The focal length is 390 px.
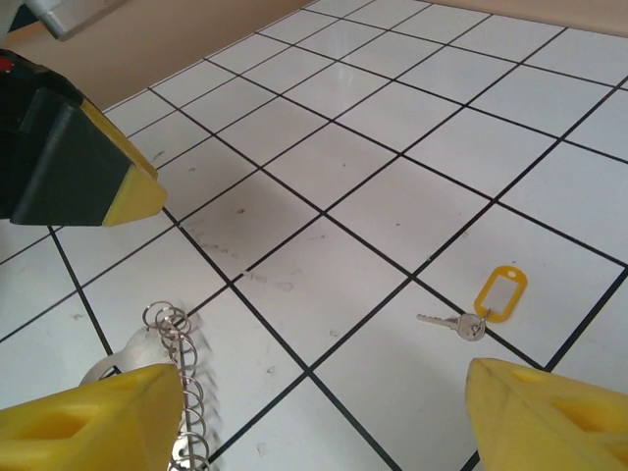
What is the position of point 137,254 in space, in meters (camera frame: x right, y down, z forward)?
(-0.160, 0.014, 0.350)

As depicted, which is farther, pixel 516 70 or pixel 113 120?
pixel 113 120

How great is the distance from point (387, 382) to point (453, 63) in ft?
1.287

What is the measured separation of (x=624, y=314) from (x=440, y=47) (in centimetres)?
38.8

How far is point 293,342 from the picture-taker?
0.872 feet

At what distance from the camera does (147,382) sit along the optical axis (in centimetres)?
8.0

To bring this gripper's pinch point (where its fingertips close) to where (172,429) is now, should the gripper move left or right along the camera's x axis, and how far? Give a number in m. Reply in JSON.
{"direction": "left", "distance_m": 0.035}

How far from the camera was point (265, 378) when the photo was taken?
0.253 meters

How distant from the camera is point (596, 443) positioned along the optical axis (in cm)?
5.7

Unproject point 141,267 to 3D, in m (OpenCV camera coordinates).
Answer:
(-0.151, 0.024, 0.339)

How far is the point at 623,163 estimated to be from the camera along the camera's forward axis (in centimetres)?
31.2

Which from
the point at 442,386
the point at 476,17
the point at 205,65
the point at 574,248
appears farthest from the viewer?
the point at 205,65

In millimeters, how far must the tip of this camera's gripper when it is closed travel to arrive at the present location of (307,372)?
166

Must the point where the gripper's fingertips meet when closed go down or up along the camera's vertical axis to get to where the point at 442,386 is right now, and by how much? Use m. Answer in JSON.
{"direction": "down", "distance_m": 0.053}

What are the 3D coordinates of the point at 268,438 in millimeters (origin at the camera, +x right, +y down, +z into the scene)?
(-27, 118, 229)

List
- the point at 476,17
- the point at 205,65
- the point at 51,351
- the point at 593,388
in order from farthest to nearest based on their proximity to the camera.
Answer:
the point at 205,65
the point at 476,17
the point at 51,351
the point at 593,388

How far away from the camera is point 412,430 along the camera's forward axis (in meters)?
0.217

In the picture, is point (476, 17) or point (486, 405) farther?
point (476, 17)

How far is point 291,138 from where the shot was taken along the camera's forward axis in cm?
42.2

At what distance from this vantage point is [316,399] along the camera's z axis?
23.8cm

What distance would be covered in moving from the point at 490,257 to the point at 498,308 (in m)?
0.042

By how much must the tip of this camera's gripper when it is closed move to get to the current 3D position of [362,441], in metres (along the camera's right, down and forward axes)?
(0.026, 0.080, 0.126)

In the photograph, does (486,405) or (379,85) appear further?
(379,85)

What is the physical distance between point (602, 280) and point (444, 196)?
0.125 meters

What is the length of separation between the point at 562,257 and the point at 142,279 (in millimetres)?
327

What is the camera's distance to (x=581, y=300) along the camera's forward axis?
0.809 ft

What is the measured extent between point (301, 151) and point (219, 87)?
0.212m
